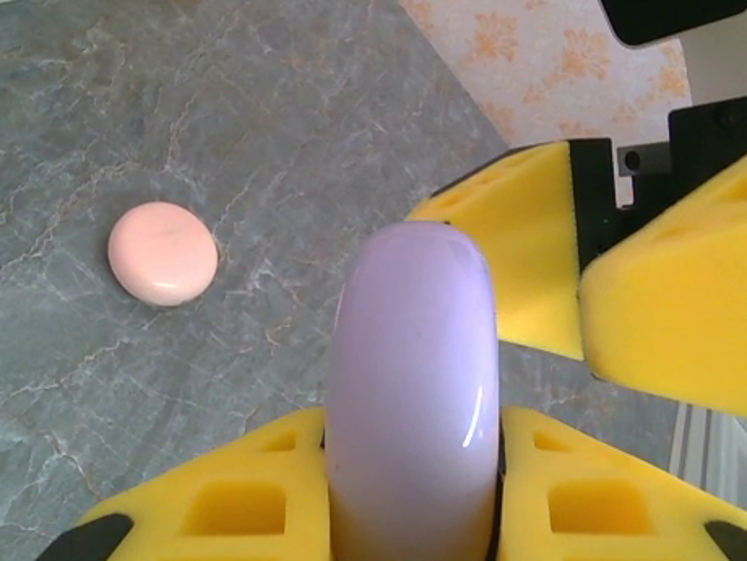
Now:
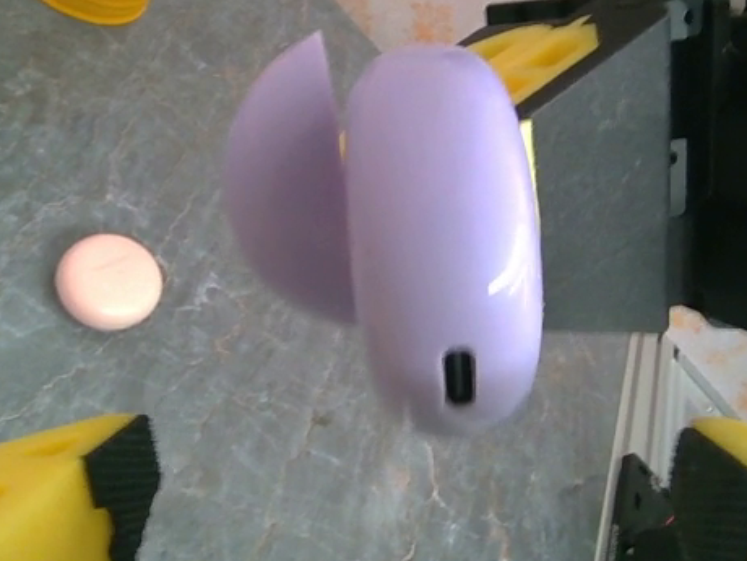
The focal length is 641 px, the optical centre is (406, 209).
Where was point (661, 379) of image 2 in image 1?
[714, 429]
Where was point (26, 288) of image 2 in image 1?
[76, 251]
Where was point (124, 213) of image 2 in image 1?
[181, 186]
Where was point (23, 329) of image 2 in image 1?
[69, 293]
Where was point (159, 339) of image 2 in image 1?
[209, 321]
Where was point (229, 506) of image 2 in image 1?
hidden
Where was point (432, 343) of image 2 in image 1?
moved
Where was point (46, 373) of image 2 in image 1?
[89, 343]
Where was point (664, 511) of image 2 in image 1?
out of view
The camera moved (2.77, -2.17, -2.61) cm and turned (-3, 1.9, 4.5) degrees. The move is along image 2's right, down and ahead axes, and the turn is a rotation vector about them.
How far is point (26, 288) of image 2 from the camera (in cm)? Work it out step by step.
In image 1: (76, 251)
Lens distortion: small
With the camera's turn undone = (76, 251) rotated by (3, -1.9, -4.5) degrees = (53, 245)
Shift in y = 245 − 288 = -43 px
Pixels from centre = 245 − 209 = 36 px
Depth = (focal length × move down − pixels from centre × move ahead) ÷ shift = (641 × (-2.17) − 36 × (-2.61)) ÷ (-43) = (-1390.97 − (-93.96)) ÷ (-43) = -1297.01 ÷ (-43) = 30.2 cm
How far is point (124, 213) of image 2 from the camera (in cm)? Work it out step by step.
In image 1: (181, 186)
Lens distortion: small
With the camera's turn undone = (181, 186) rotated by (3, -1.9, -4.5) degrees = (154, 171)
Shift in y = 171 − 213 = -42 px
Pixels from centre = 171 − 209 = -38 px
Depth = (focal length × move down − pixels from centre × move ahead) ÷ shift = (641 × (-2.17) − (-38) × (-2.61)) ÷ (-42) = (-1390.97 − 99.18) ÷ (-42) = -1490.15 ÷ (-42) = 35.5 cm
